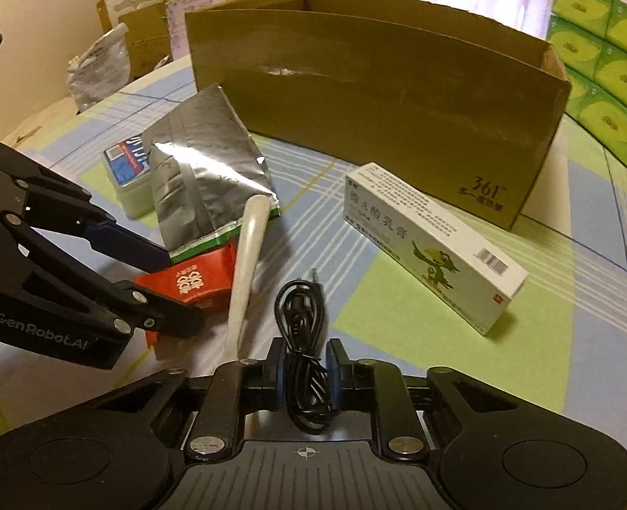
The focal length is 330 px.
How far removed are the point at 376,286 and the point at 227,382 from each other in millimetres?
134

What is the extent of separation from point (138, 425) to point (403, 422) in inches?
2.20

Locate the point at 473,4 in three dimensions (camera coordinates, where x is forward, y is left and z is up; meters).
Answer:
(0.992, -0.661, 1.031)

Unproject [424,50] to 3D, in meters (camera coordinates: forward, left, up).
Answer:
(0.181, -0.072, 0.132)

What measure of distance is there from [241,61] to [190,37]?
74 millimetres

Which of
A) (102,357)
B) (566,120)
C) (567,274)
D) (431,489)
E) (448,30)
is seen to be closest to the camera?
(431,489)

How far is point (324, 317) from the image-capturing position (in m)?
0.184

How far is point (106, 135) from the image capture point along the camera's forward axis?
33.8 cm

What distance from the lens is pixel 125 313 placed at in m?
0.117

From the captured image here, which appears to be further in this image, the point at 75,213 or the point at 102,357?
the point at 75,213

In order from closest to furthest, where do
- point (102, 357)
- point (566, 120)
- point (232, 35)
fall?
point (102, 357) → point (232, 35) → point (566, 120)

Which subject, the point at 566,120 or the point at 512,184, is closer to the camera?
the point at 512,184

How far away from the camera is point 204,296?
0.167 metres

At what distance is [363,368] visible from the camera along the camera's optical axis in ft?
0.321

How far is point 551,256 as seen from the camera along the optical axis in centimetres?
21.9

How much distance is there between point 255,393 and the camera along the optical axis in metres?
0.087

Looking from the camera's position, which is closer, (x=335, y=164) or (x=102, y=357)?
(x=102, y=357)

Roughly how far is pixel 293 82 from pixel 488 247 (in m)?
0.199

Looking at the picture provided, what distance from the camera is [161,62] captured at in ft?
3.320

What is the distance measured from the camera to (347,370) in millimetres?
101

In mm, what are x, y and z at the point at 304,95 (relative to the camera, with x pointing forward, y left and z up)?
(260, 7, 132)

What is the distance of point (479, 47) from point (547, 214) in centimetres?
16.9

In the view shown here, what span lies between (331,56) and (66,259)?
0.713ft
